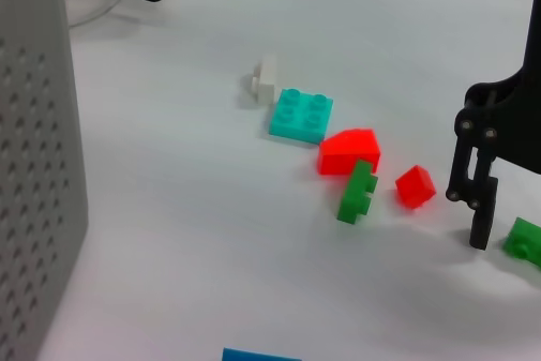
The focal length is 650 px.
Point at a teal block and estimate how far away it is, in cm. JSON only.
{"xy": [301, 115], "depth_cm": 36.5}
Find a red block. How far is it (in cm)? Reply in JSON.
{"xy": [354, 146], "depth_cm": 34.0}
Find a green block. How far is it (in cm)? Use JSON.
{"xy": [529, 243], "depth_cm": 30.8}
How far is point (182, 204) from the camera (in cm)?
32.5
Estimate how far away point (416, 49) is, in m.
0.435
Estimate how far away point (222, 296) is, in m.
0.288
